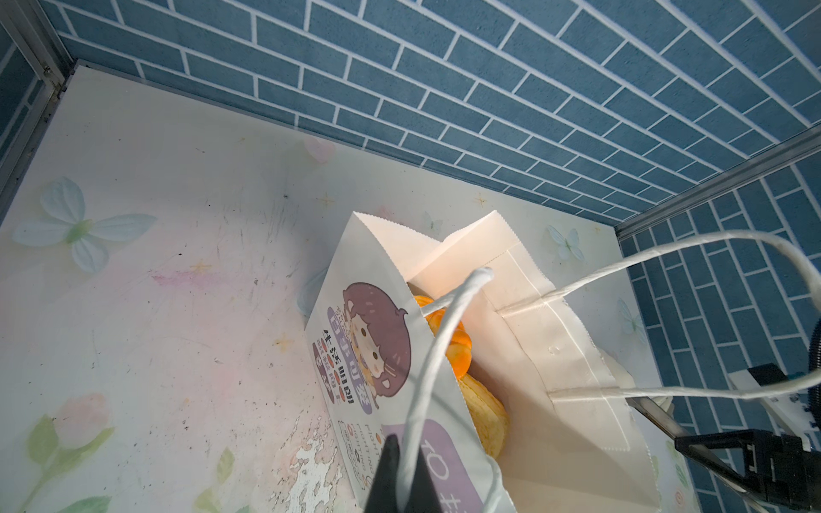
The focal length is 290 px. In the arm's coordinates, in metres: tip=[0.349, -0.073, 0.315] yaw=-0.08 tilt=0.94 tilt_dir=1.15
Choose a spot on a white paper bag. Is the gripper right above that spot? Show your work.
White paper bag: pixel (372, 340)
Going straight down, the gripper lands at: (295, 418)
Gap right in the image: about 0.014 m
Gap up in the image: about 0.045 m
Image right, in the arm's axes = (cos(yaw), sin(yaw)) = (cos(-0.08), sin(-0.08)) = (0.997, -0.080)
Image up, in the arm's axes = (-sin(yaw), cos(yaw)) = (0.080, 0.997)
Move = gap right * image right + gap up * image up = 0.014 * (0.997, -0.080) + 0.045 * (0.080, 0.997) = (0.018, 0.044) m
Goal = tip + move = (0.349, -0.073) + (0.018, 0.044) = (0.367, -0.029) m
Distance to move = sqrt(0.018^2 + 0.044^2) = 0.048 m
Lined up (within 0.02 m)? 0.048 >= 0.02, so no
